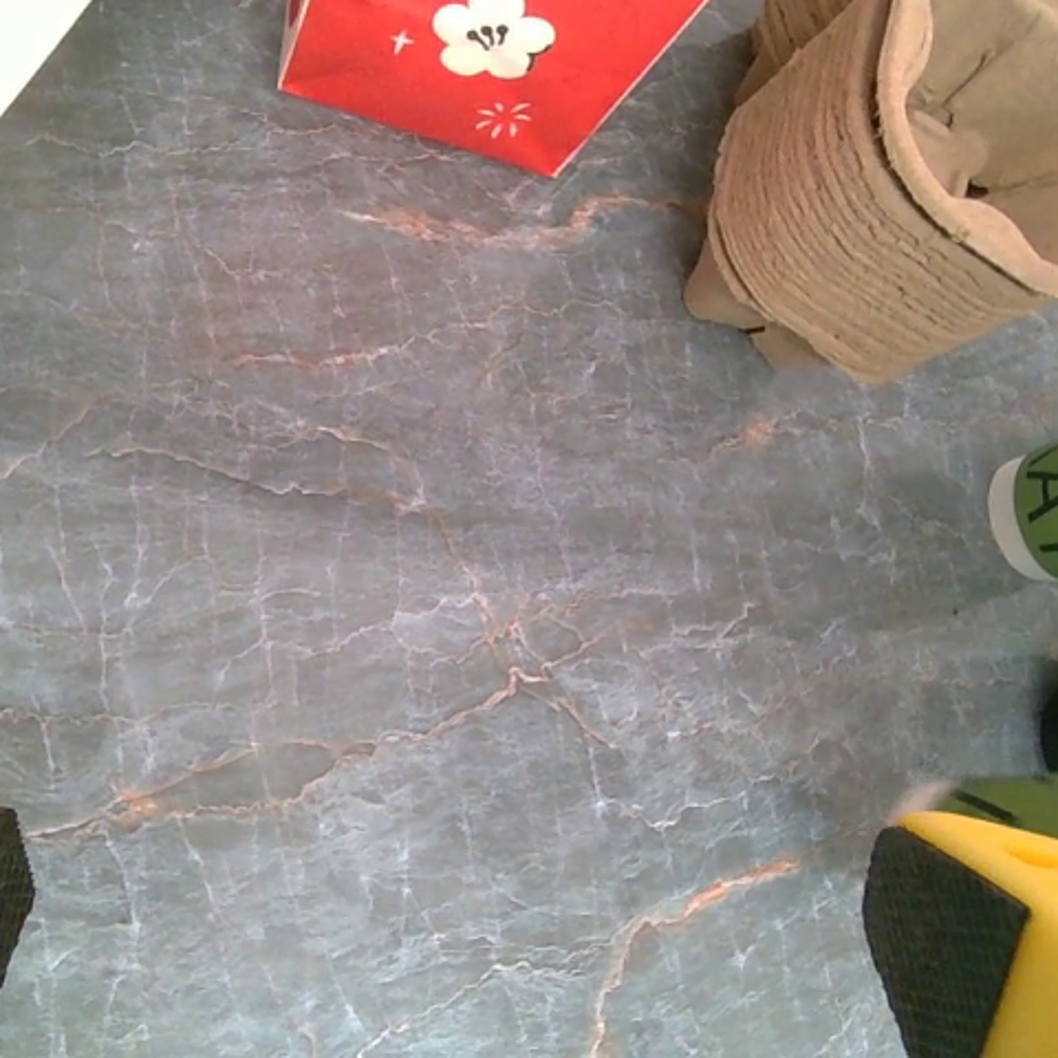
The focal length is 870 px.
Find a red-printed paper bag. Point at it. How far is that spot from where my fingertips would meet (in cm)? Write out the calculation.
Where the fingertips would meet: at (447, 851), depth: about 9.4 cm
Red-printed paper bag: at (499, 78), depth: about 28.1 cm
Forward = object depth - fingertip depth = 28.1 - 9.4 = 18.7 cm
Right of the fingertips: about 1.9 cm
Down from the fingertips: about -18.2 cm
Distance = sqrt(forward^2 + right^2 + down^2) = sqrt(18.7^2 + 1.9^2 + (-18.2)^2) = 26.2 cm
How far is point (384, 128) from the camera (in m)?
0.311
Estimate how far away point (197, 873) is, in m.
0.240
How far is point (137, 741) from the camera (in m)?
0.240
